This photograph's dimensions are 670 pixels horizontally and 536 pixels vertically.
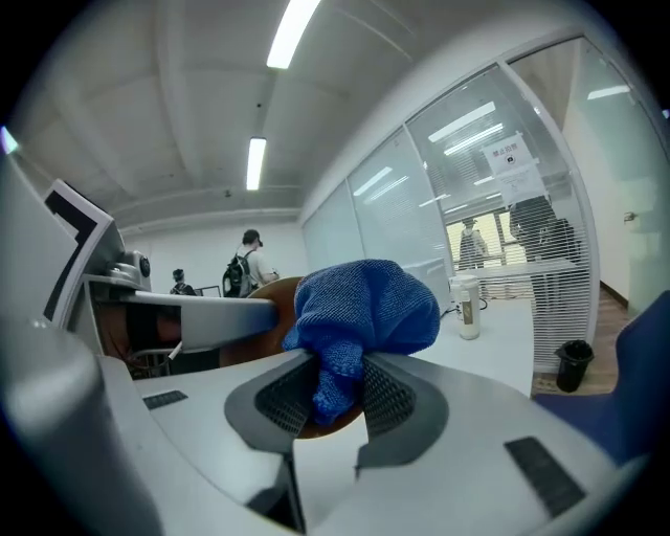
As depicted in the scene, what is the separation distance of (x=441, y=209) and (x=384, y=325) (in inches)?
56.74

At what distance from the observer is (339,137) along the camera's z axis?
1984 millimetres

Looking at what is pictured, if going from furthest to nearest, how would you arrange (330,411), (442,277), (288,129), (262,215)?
1. (262,215)
2. (288,129)
3. (442,277)
4. (330,411)

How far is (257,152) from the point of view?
1682 millimetres

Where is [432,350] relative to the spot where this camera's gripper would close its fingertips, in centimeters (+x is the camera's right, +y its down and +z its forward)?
(28.7, 18.7, 30.2)

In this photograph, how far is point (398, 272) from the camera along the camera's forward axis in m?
0.099

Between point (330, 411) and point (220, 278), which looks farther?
point (220, 278)

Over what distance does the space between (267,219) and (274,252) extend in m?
0.818

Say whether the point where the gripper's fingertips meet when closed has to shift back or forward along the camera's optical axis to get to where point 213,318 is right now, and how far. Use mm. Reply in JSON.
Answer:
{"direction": "back", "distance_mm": 26}

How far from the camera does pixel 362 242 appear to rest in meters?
2.036

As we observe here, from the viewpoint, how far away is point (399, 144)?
1.310 meters

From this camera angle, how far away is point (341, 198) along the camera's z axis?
7.367 feet

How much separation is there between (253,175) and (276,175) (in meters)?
0.930

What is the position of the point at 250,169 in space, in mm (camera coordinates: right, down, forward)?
(-1321, -1503, 1939)

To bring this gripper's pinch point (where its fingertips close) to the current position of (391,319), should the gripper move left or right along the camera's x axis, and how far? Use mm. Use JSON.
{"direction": "right", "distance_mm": 39}

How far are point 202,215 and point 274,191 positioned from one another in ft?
5.237

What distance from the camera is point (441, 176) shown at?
3.532 ft

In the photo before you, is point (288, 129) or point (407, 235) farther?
point (288, 129)

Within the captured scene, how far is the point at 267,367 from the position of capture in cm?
6.8

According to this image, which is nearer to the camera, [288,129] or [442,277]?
[442,277]

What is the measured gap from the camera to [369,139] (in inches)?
62.20

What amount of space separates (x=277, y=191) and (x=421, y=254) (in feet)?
10.592

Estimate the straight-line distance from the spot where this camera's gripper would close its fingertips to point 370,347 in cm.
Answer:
2.9

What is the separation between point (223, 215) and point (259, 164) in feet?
4.788

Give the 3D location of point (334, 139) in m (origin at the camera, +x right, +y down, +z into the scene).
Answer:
(-0.085, -2.059, 2.086)

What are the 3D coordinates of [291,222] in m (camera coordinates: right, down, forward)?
(-1.174, -1.165, 3.681)

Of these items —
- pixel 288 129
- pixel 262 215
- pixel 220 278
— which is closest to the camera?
pixel 288 129
